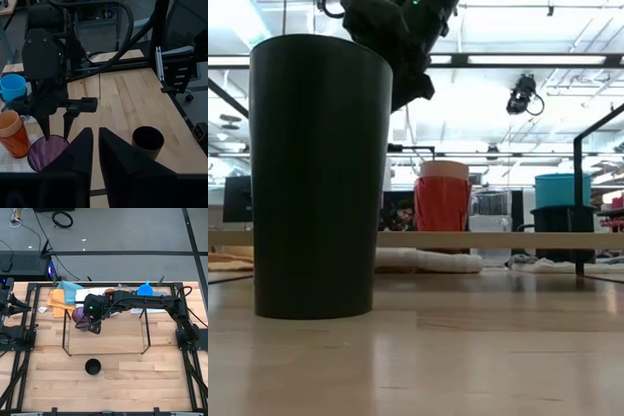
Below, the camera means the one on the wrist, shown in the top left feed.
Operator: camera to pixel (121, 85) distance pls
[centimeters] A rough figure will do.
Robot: 85 cm.
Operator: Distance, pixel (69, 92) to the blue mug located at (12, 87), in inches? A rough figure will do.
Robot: 10 in.
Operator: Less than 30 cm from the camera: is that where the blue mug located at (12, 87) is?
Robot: No.
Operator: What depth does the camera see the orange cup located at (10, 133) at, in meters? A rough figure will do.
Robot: 0.47 m.
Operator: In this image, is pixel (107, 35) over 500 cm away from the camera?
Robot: No.
